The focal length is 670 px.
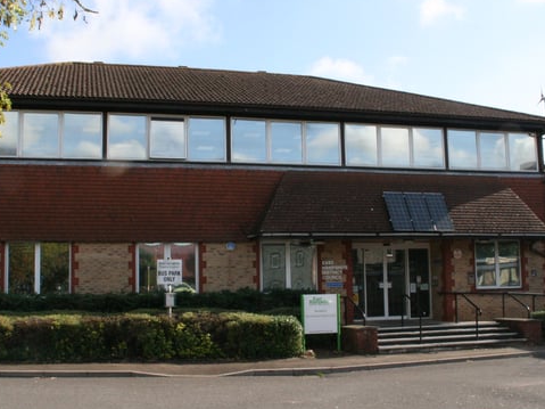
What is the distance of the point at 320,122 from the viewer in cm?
1899

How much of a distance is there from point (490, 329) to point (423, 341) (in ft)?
7.52

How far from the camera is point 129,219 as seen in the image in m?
17.2

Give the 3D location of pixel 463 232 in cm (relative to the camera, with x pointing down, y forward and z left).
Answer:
(77, 1813, -514)

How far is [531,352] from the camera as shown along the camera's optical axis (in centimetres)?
1505

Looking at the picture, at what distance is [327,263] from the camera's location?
1817cm

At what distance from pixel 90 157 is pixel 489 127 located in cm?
1173

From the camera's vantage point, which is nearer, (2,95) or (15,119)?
(2,95)

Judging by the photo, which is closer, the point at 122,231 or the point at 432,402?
the point at 432,402

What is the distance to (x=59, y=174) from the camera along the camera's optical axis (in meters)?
17.0

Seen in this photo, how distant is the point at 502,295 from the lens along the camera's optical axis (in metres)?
18.7

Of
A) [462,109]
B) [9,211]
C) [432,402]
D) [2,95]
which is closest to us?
[432,402]

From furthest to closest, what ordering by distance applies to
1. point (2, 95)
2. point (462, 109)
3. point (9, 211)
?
point (462, 109)
point (9, 211)
point (2, 95)

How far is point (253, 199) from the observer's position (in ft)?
59.3

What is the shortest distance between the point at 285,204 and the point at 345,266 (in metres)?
2.48

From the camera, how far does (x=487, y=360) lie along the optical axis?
14263 mm

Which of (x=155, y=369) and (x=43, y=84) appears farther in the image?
(x=43, y=84)

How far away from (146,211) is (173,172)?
1.25 meters

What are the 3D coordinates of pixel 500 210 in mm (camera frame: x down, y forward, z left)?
(163, 19182, -6469)

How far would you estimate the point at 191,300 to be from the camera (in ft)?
53.7

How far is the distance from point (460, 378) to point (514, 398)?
1.98 meters

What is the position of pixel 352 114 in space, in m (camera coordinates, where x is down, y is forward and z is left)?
(-2.51, 18.86, -2.23)

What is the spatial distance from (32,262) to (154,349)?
5.23 meters
